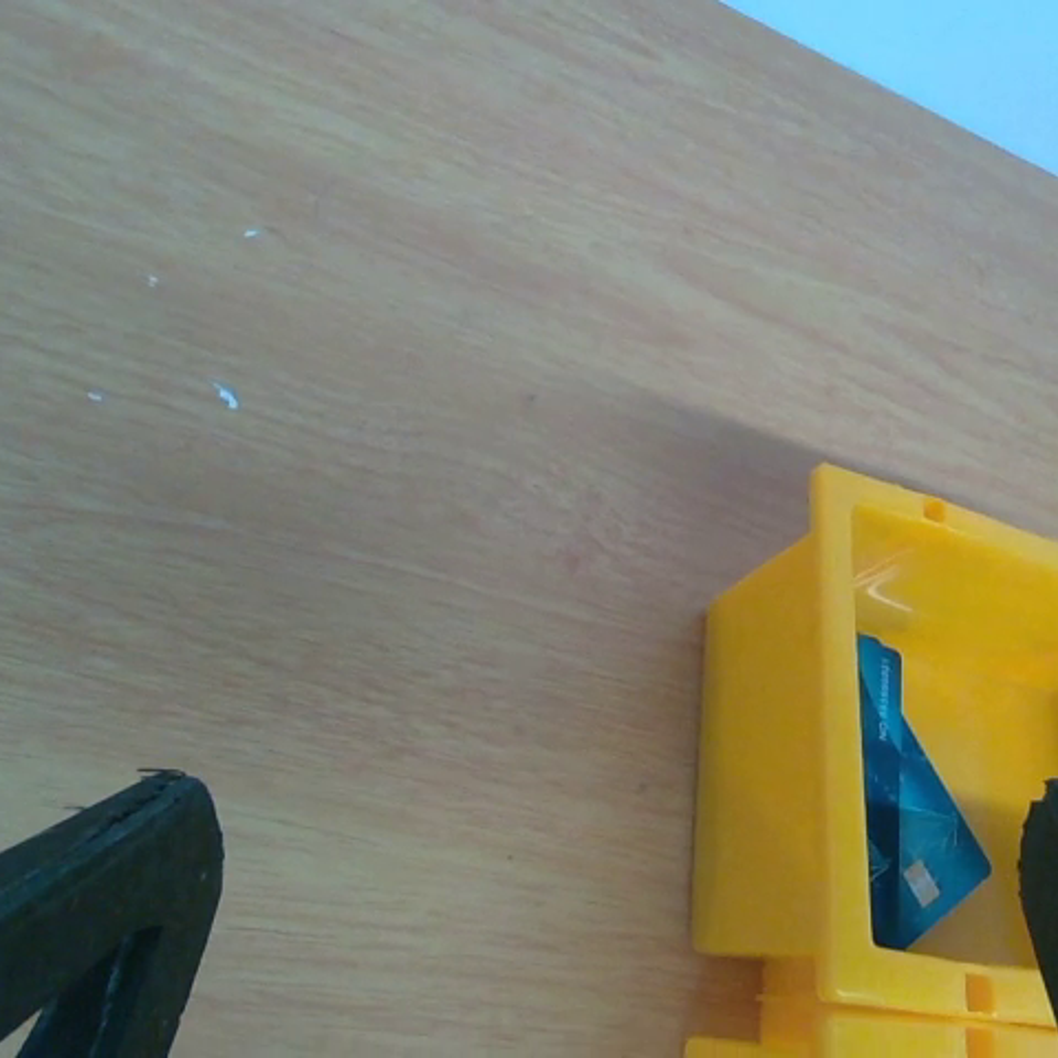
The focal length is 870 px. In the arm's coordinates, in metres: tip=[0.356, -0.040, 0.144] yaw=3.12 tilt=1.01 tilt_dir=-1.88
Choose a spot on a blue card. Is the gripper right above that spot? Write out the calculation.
Blue card: pixel (909, 805)
Spot straight below the gripper: (387, 911)
Error right in the image ≈ 0.144 m
Error up in the image ≈ 0.033 m
Image right, in the arm's axes = (cos(yaw), sin(yaw)) = (cos(3.12), sin(3.12)) = (-1.000, 0.022)
Image up, in the arm's axes = (-sin(yaw), cos(yaw)) = (-0.022, -1.000)
Move = error right * image right + error up * image up = 0.144 * (-1.000, 0.022) + 0.033 * (-0.022, -1.000) = (-0.145, -0.030) m
Target = tip + move = (0.356, -0.040) + (-0.145, -0.030) = (0.211, -0.070) m
Distance to move = sqrt((-0.145)^2 + (-0.030)^2) = 0.148 m
Lined up (within 0.02 m)? 0.148 >= 0.02, so no
